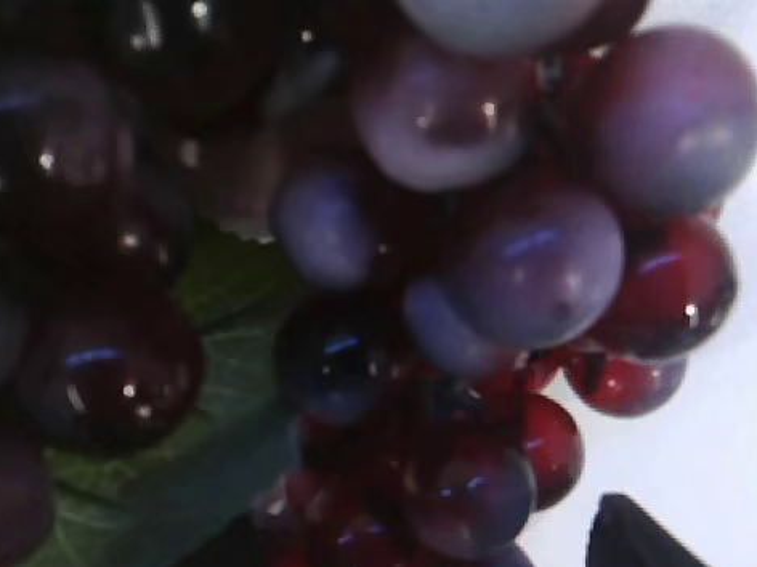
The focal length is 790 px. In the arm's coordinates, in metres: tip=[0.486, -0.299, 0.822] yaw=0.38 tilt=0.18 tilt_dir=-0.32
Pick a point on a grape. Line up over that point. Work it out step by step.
Grape: pixel (441, 321)
Where the gripper would land: (420, 518)
Error right in the picture ~ 0.002 m
Error up in the picture ~ 0.036 m
Picture right, in the arm's axes = (cos(yaw), sin(yaw)) = (cos(0.38), sin(0.38)) = (0.929, 0.371)
Picture up, in the arm's axes = (-sin(yaw), cos(yaw)) = (-0.371, 0.929)
Move = error right * picture right + error up * picture up = 0.002 * (0.929, 0.371) + 0.036 * (-0.371, 0.929) = (-0.011, 0.034) m
Target = tip + move = (0.486, -0.299) + (-0.011, 0.034) = (0.475, -0.265) m
Distance to move = sqrt((-0.011)**2 + 0.034**2) = 0.036 m
Lined up before the move (within 0.02 m)? 0.036 >= 0.02, so no
